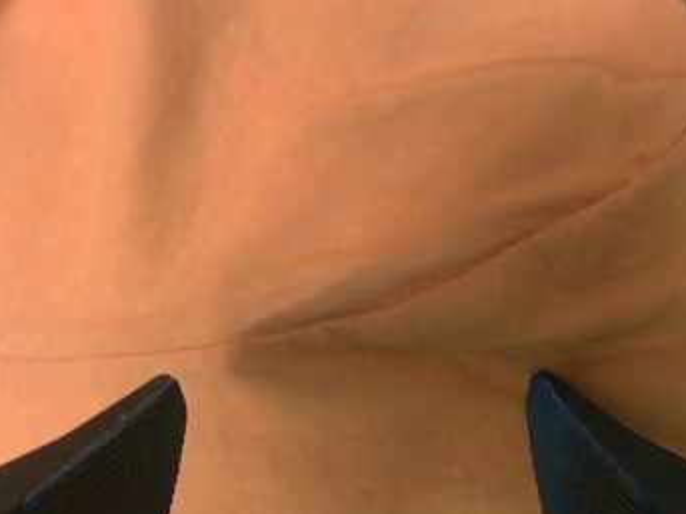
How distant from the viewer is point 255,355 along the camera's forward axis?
0.553 feet

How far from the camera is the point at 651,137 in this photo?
13.3cm

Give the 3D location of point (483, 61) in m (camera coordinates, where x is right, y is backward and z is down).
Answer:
(0.025, -0.141, -0.035)

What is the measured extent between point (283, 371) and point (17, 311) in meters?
0.065

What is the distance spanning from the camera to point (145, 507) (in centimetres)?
12.4

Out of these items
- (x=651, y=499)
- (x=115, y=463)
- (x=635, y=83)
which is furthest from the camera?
(x=635, y=83)

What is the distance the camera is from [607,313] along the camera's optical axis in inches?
5.47

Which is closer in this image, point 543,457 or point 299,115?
point 543,457

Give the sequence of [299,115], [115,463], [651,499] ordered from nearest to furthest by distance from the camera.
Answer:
[651,499]
[115,463]
[299,115]

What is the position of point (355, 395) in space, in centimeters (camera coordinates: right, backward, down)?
(0.3, -16.4, 2.9)

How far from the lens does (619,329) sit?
0.460 feet

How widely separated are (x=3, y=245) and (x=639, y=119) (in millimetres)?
140

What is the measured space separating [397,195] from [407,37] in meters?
0.029

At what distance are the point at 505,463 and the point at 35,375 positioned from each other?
11.3 centimetres

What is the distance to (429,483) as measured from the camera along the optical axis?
0.163 meters

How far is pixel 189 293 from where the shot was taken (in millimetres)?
168

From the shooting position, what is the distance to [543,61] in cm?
13.6

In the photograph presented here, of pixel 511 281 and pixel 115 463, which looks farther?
pixel 511 281

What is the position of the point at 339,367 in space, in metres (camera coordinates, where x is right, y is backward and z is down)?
(-0.001, -0.164, 0.023)

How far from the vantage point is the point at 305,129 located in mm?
154

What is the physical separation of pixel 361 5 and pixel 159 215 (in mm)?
61

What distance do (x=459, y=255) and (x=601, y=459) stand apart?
0.056 meters
